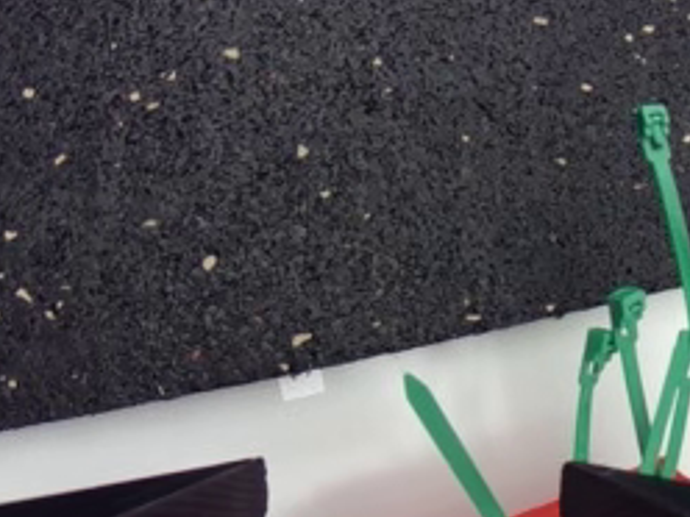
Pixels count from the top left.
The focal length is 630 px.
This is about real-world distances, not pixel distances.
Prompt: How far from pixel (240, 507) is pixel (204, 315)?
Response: Approx. 10.7 cm

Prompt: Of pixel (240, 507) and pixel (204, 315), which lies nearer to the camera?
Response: Pixel (240, 507)

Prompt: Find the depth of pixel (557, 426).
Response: Approx. 21.7 cm

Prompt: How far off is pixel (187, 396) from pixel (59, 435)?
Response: Approx. 4.8 cm

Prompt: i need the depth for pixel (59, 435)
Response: Approx. 19.2 cm

